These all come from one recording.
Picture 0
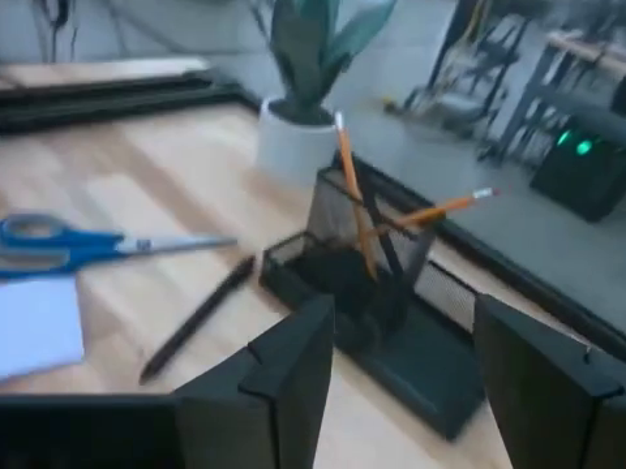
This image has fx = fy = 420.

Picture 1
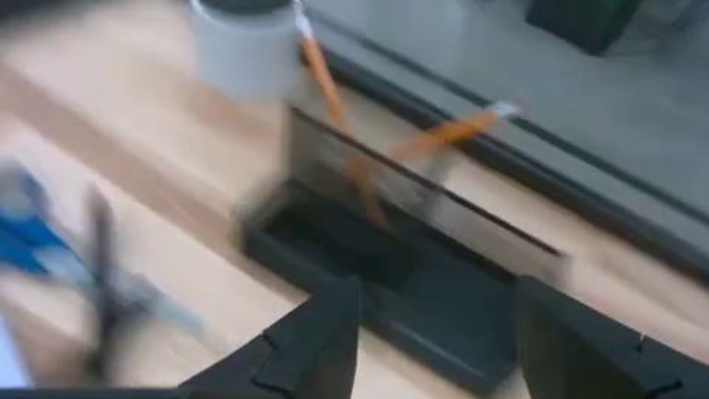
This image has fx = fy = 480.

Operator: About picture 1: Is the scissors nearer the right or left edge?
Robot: left
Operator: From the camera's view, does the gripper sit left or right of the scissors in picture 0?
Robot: right
